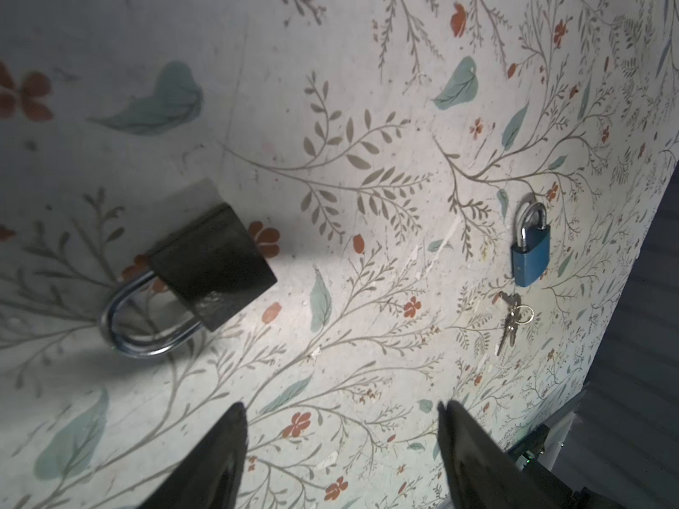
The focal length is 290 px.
range the point at [558, 211] to the flowered table @ [376, 110]:
22.2 cm
range the point at [128, 465] to the dark padlock @ [214, 264]:
8.1 cm
range the point at [672, 174] to the point at [415, 477]:
62.7 cm
